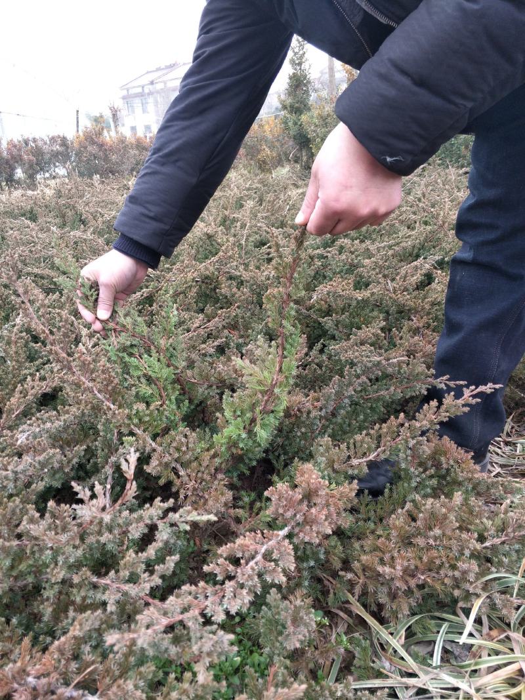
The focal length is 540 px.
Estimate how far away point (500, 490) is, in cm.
95.4
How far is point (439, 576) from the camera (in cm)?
87.9
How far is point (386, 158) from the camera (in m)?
0.81
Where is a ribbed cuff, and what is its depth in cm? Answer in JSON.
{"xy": [137, 250], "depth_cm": 100.6}
